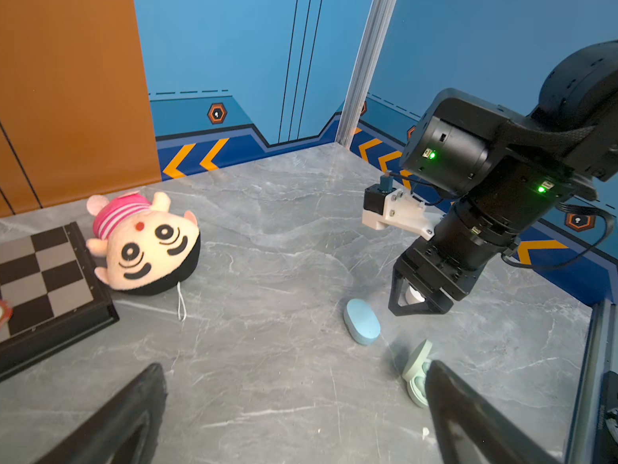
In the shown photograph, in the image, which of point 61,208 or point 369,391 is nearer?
point 369,391

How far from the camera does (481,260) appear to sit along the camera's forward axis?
0.268m

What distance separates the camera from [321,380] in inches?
13.19

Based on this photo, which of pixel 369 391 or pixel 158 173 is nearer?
pixel 369 391

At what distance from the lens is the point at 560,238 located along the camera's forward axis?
60.4 centimetres

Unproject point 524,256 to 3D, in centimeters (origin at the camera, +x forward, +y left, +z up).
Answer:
(65.9, -50.9, -5.3)

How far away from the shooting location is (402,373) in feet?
1.201

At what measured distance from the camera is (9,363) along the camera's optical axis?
25.9 centimetres

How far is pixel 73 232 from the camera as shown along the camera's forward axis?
356 mm

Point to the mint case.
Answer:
(415, 373)

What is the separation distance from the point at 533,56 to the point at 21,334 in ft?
2.962

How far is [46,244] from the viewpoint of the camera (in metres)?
0.335

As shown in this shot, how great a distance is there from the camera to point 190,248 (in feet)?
1.126

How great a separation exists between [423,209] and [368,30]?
2.107ft

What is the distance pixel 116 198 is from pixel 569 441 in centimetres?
67.8

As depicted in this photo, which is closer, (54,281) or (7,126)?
(54,281)

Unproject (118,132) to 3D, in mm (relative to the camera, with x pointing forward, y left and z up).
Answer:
(460, 346, 169)

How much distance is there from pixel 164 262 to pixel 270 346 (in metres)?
0.167
